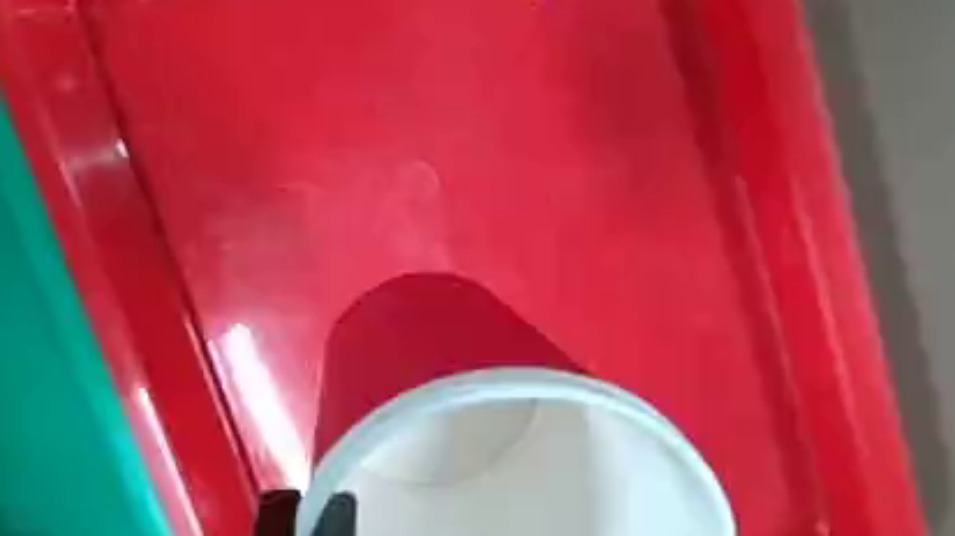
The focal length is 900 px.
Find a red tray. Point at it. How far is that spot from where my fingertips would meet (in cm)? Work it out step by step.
Where the fingertips would meet: pixel (314, 530), depth ~ 15.6 cm
Red tray: pixel (445, 5), depth ~ 30.6 cm
Ahead = object depth - fingertip depth = 30.6 - 15.6 = 15.0 cm
Right of the fingertips ~ 3.6 cm
Down from the fingertips ~ -12.7 cm
Straight-line distance = sqrt(ahead**2 + right**2 + down**2) = sqrt(15.0**2 + 3.6**2 + (-12.7)**2) = 20.0 cm
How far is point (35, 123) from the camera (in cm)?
31.8
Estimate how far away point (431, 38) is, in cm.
31.0
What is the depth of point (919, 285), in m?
0.294
